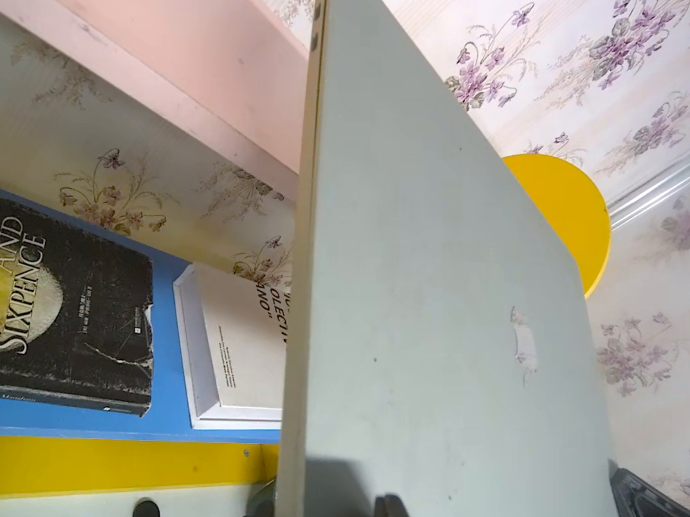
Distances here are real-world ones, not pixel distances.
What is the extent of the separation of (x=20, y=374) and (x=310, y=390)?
0.981ft

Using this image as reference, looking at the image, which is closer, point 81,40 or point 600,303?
point 81,40

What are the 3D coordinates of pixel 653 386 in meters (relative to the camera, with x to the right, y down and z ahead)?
(0.504, 0.197, 0.719)

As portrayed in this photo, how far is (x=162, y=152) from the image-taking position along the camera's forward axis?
45.6cm

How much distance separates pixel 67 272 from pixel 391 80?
0.33 metres

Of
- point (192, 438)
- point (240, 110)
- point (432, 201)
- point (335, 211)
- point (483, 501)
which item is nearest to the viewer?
point (335, 211)

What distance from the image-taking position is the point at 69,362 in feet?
1.04

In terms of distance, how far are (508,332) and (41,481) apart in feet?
1.45

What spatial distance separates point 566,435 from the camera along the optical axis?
222 mm

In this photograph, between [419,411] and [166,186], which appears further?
[166,186]

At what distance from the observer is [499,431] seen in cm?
16.0

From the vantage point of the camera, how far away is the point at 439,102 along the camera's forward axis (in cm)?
18.9

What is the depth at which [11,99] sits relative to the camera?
14.72 inches

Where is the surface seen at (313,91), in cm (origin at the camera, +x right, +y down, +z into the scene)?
(-0.9, -4.4, 12.2)

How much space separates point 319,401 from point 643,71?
68.9 centimetres

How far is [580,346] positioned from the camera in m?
0.28

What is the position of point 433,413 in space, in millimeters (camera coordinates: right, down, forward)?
(26, 43, 126)

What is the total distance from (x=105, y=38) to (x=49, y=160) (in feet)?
1.20

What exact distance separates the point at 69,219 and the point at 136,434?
18.8 centimetres

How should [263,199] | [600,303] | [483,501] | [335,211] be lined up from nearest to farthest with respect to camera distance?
[335,211] → [483,501] → [263,199] → [600,303]

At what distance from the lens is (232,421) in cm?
43.0

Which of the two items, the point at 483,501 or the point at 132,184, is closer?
the point at 483,501

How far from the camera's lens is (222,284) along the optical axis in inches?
18.44
